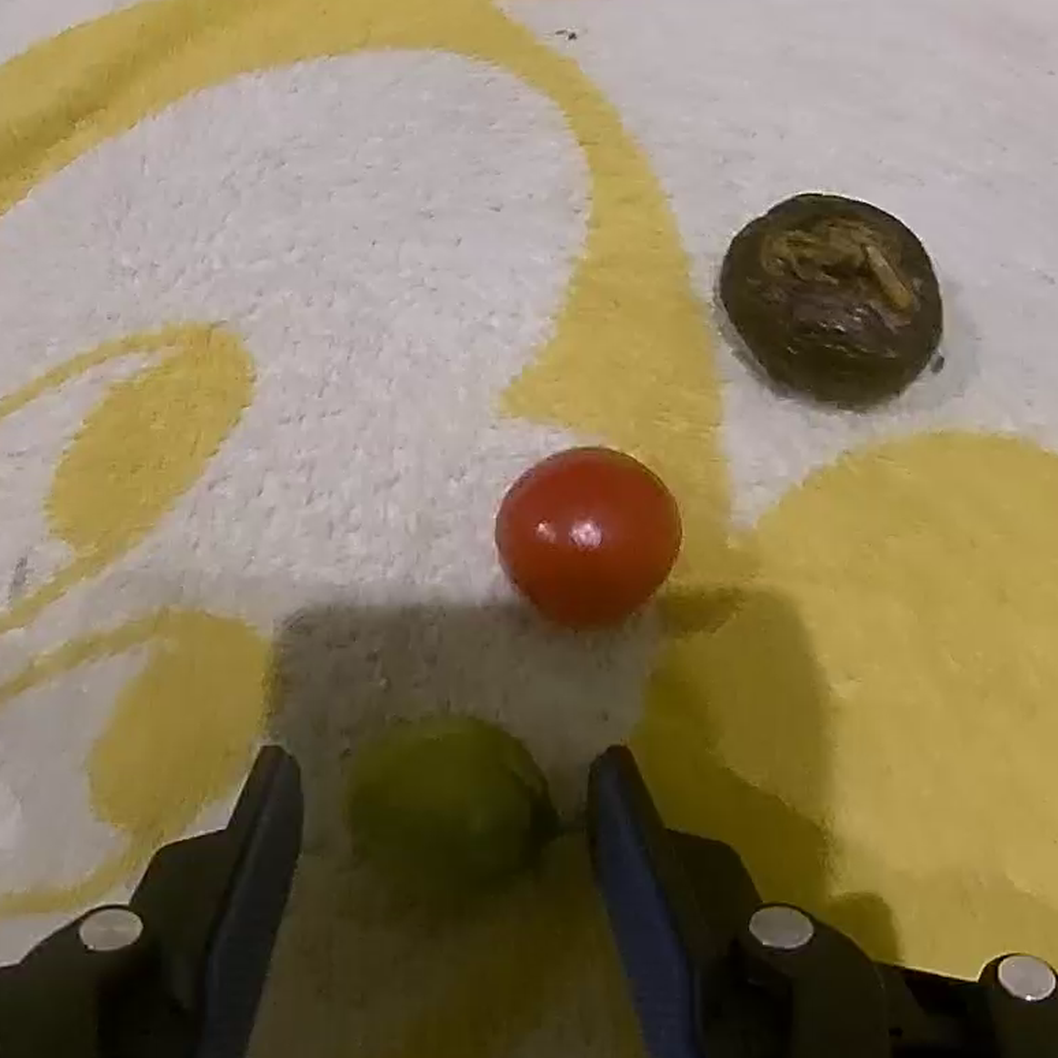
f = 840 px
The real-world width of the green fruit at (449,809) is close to 2.9 centimeters.
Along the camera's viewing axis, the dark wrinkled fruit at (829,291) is 12.1 centimeters out.
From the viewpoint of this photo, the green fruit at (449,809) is 11.0 centimeters away.
